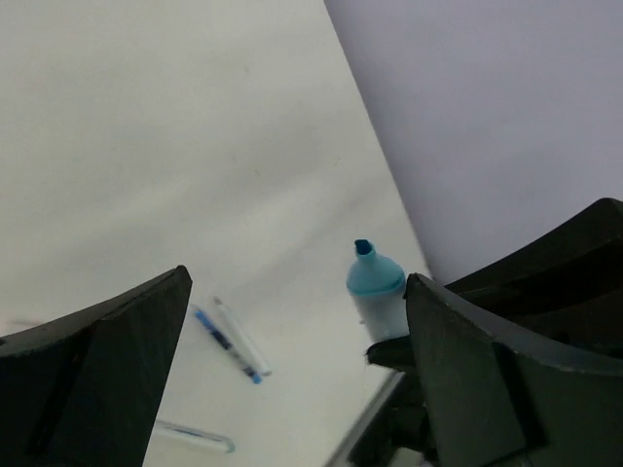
If the pale blue pen seen at column 200, row 315 were pushed sideways toward the image's nearest edge, would it go left or right? Answer: left
To check whether a tray fits between them, you run a ruler from the light blue cap seen at column 375, row 274 toward the pale blue pen seen at column 200, row 315. Which way in the picture does it point, right or left? Answer: left
